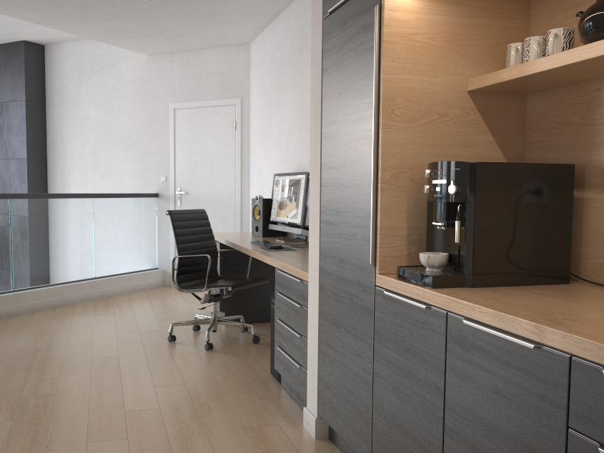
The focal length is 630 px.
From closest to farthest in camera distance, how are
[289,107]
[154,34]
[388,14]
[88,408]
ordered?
[388,14]
[88,408]
[289,107]
[154,34]

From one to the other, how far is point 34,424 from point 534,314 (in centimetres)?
249

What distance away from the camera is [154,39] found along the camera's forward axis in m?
6.59

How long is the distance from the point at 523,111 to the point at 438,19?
1.58 ft

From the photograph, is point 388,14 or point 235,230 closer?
point 388,14

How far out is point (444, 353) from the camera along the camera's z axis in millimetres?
1850

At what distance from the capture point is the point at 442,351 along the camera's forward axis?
1.86m

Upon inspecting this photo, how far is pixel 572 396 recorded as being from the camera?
1.35 m

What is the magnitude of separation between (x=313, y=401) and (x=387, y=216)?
1134 mm

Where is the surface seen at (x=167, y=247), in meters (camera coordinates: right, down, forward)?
(-1.58, 0.25, 7.40)

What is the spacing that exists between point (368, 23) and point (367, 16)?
1.0 inches

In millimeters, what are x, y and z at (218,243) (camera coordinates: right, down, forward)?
(-711, 143, 5361)

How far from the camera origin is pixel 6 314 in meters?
5.51

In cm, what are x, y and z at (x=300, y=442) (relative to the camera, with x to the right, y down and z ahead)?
(-1, 99, 287)

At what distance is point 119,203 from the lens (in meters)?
6.88

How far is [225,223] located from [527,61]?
16.9ft

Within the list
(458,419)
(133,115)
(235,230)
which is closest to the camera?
(458,419)

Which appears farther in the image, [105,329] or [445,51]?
[105,329]

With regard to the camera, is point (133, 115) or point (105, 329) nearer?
point (105, 329)

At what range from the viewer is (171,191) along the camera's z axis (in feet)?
24.0

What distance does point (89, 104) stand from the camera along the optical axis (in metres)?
7.86

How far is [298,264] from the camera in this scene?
3406 mm

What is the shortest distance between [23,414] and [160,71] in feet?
16.4
